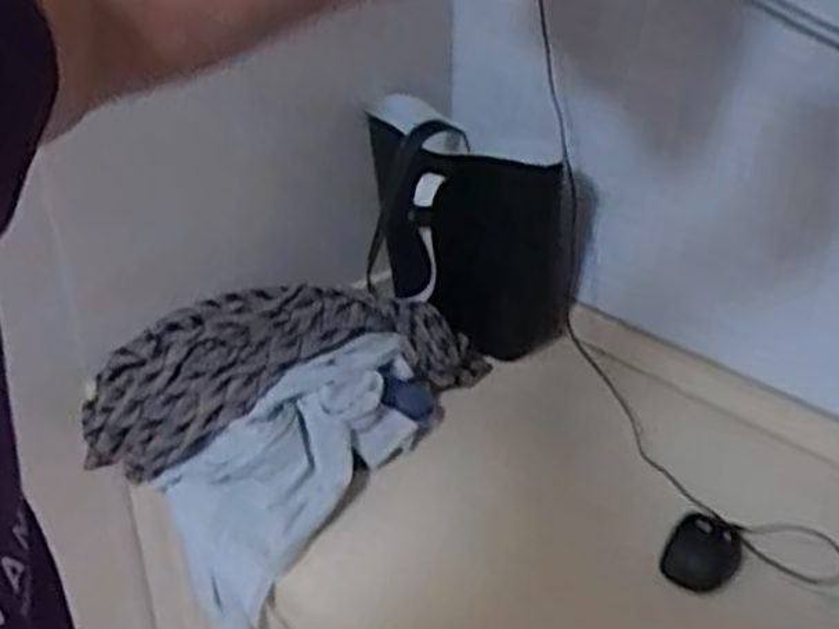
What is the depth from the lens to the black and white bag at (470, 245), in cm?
122.3
